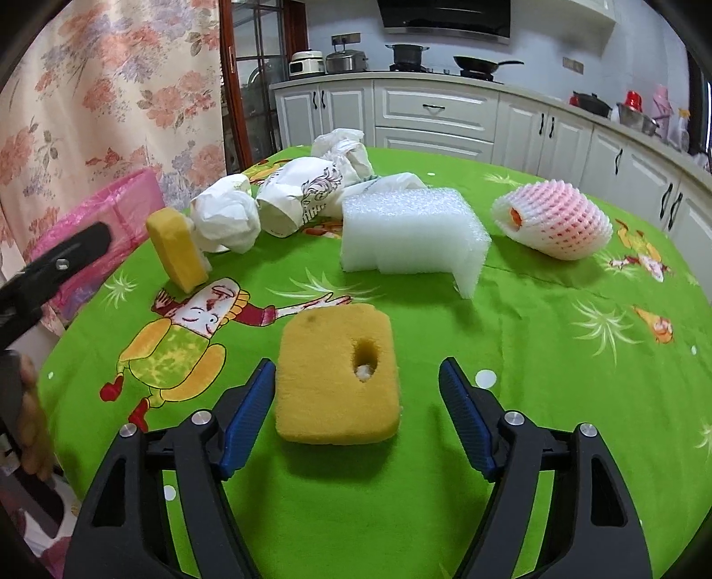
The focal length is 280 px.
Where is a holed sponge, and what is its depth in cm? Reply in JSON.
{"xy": [325, 405], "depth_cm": 10.1}
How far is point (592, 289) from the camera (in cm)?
17.0
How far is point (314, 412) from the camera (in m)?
0.099
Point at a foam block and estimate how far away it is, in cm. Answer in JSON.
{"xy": [418, 230], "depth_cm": 15.9}
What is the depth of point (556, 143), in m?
1.061
